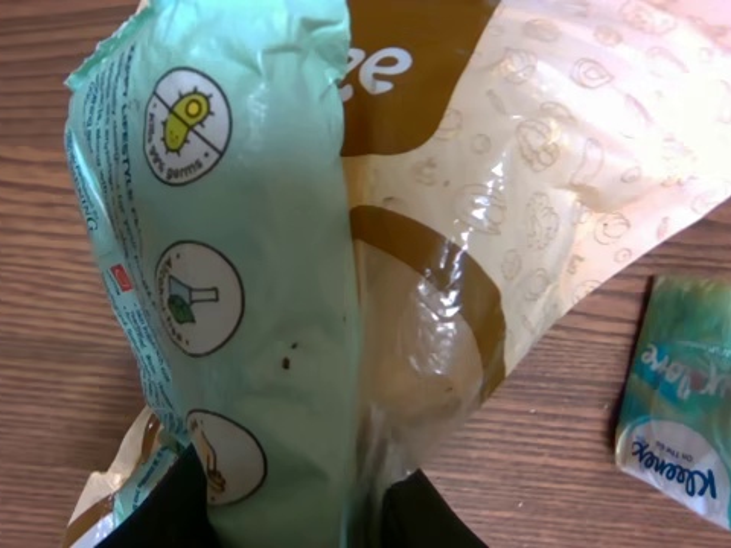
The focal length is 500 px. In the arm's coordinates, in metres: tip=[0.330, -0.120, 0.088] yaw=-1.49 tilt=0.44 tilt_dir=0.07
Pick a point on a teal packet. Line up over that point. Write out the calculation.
Teal packet: pixel (698, 436)
Going straight down, the gripper lands at: (290, 449)
Gap right in the picture ≈ 0.130 m
Gap up in the picture ≈ -0.017 m (as if seen from straight overhead; perspective puts the point's pixel above the landing spot)
Picture right, in the arm's axes = (cos(yaw), sin(yaw)) = (cos(-1.49), sin(-1.49)) = (0.081, -0.997)
Picture up, in the arm's axes = (-sin(yaw), cos(yaw)) = (0.997, 0.081)
Move = gap right × picture right + gap up × picture up = 0.130 × (0.081, -0.997) + (-0.017) × (0.997, 0.081) = (-0.006, -0.131) m
Target = tip + move = (0.330, -0.120) + (-0.006, -0.131) = (0.324, -0.251) m
Distance to move = √((-0.006)² + (-0.131)²) = 0.131 m
Lined up already (within 0.02 m)? 0.131 ≥ 0.02, so no
